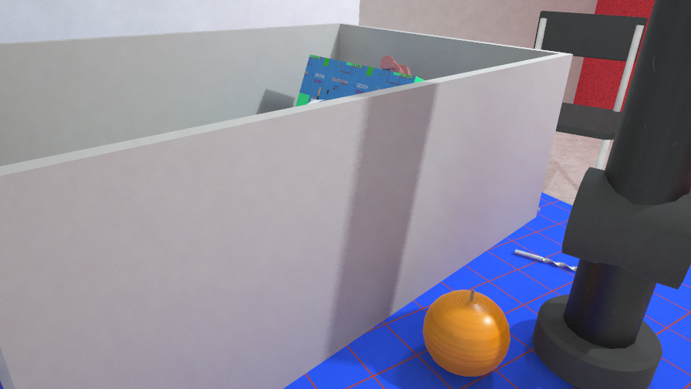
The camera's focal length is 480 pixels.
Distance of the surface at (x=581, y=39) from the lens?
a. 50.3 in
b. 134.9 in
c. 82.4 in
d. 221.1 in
c. 82.4 in
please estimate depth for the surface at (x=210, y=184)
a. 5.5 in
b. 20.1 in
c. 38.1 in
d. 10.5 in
d. 10.5 in
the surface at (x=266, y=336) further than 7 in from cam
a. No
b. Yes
b. Yes
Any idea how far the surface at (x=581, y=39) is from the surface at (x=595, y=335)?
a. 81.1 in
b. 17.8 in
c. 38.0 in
a. 81.1 in
